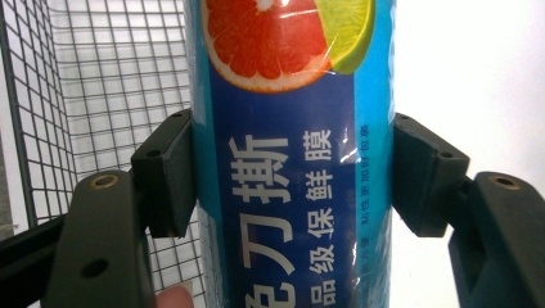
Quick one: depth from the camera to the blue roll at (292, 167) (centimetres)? ~7.1 centimetres
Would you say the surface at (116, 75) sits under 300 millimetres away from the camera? yes
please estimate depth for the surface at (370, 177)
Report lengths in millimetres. ~78 millimetres
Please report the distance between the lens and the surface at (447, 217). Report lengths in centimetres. ~8.3 centimetres
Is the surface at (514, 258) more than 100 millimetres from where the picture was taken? no
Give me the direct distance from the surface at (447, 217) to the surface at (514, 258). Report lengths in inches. ~1.2 inches
